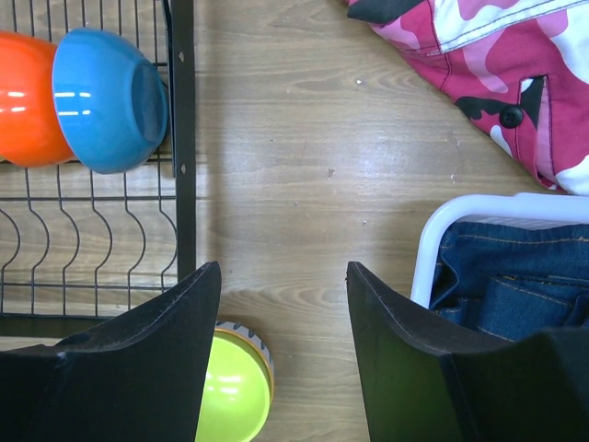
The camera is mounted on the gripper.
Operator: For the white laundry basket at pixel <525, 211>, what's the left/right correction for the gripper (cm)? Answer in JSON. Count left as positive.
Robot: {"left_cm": -16.4}
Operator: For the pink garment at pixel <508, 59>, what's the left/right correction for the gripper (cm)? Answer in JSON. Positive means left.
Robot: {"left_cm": -17.5}
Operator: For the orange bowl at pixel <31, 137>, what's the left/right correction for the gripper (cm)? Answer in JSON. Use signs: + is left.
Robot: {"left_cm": 20.1}
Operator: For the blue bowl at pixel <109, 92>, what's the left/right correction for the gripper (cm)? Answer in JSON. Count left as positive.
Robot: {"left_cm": 12.9}
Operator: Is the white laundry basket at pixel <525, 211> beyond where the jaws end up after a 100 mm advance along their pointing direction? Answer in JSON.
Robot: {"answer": false}
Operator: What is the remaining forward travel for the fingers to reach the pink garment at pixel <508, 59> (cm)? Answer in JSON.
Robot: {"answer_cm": 19.9}
